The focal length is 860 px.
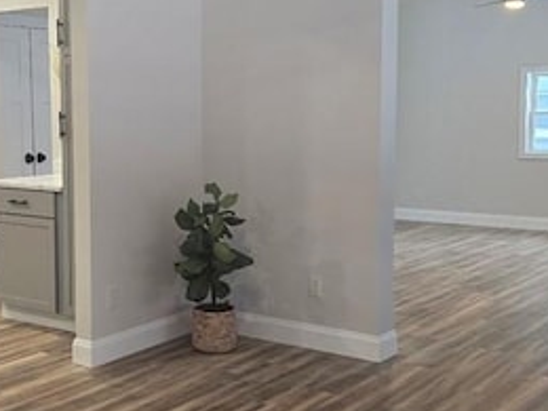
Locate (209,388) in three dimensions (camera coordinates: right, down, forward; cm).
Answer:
(-34, 96, 449)

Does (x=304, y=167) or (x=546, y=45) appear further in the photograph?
(x=546, y=45)

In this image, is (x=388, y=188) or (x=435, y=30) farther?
(x=435, y=30)

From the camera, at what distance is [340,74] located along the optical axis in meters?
5.01

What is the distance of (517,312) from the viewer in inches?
245

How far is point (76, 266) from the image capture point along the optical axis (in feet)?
16.1

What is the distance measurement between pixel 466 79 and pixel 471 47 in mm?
366

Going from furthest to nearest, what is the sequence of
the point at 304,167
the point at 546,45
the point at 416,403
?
the point at 546,45 → the point at 304,167 → the point at 416,403

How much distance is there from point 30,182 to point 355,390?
97.5 inches

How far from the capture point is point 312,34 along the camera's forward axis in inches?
200

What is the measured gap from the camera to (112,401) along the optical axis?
167 inches

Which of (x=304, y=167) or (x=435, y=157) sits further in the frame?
(x=435, y=157)

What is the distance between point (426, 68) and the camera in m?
10.6

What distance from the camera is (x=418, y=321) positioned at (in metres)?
5.99

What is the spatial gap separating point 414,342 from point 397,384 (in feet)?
2.75

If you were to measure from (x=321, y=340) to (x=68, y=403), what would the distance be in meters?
1.65

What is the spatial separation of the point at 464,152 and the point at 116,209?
252 inches

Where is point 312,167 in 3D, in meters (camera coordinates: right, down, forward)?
(0.22, -0.23, 5.16)

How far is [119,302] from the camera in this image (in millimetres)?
4981

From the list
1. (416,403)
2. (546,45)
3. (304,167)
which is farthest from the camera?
(546,45)

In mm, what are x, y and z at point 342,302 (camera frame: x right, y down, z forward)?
(390, 568, 5132)

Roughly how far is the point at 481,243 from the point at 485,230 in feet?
3.04

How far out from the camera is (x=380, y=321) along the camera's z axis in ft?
16.6
